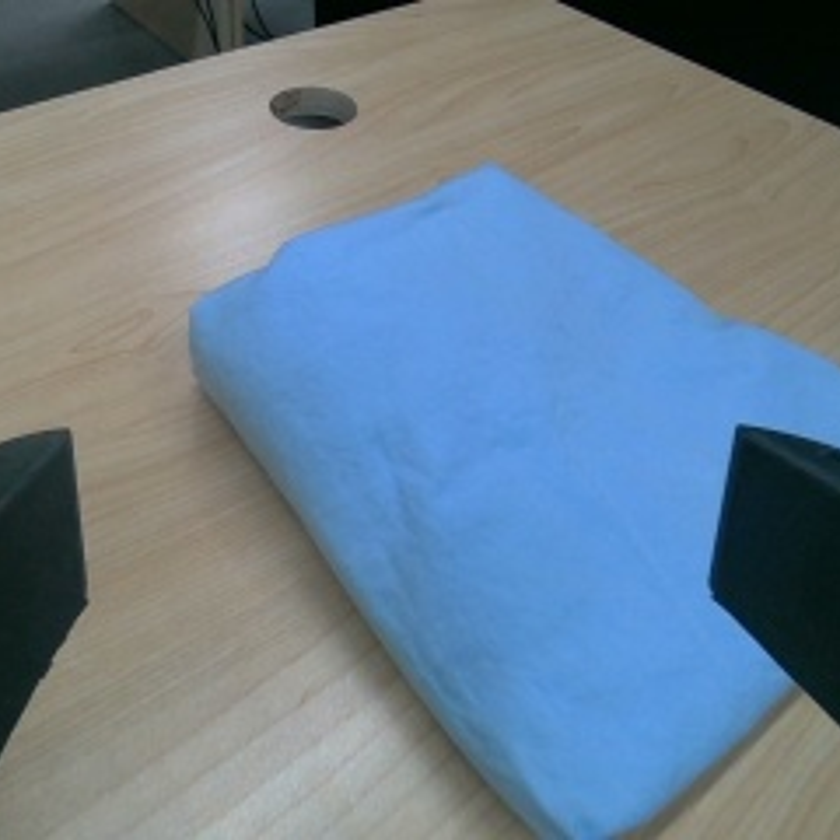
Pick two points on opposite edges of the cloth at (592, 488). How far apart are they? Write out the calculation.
Actual size ~ 19.1 cm
Endpoints: (349, 221), (782, 697)
Size in the image = sqrt((782 - 349)**2 + (697 - 221)**2) = 643 px
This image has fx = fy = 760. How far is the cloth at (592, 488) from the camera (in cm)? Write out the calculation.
Depth = focal length * actual size / size in the image = 760 * 19.1 / 643 = 22.6 cm
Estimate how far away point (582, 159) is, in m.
0.40
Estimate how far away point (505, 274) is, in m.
0.27
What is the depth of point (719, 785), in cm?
19.8
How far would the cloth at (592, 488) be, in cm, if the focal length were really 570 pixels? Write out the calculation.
Depth = focal length * actual size / size in the image = 570 * 19.1 / 643 = 16.9 cm
